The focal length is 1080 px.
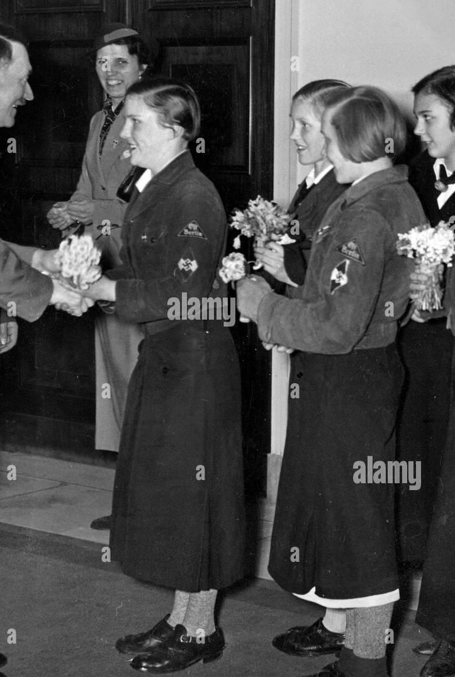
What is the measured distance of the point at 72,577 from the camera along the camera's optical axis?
4.12m

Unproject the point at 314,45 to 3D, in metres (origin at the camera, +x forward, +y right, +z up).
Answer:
(4.63, 0.37, 1.25)

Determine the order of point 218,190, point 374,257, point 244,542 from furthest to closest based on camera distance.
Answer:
point 218,190 → point 244,542 → point 374,257

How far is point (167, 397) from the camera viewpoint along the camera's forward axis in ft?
11.2

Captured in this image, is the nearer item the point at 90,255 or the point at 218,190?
the point at 90,255

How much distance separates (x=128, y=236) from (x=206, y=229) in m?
0.29

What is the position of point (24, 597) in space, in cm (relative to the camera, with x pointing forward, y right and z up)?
(395, -75, -95)

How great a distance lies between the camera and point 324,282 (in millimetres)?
3017

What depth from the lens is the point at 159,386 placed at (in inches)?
134

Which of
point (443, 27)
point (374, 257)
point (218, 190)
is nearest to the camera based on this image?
point (374, 257)

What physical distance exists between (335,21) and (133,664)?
2.73m

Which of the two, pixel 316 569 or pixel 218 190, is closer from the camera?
pixel 316 569

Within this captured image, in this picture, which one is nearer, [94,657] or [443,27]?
[94,657]

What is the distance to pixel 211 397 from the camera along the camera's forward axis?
341cm

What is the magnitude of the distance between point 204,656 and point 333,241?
141cm

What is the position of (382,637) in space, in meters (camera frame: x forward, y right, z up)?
(3.15, 0.45, -0.87)

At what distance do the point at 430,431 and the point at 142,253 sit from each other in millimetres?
1401

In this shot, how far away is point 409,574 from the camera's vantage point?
13.9ft

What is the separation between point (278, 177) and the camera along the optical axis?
486 cm

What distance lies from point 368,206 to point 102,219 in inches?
71.0

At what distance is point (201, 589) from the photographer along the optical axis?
3428mm

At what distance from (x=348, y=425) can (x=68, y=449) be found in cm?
245

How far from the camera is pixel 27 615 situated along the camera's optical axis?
379 centimetres
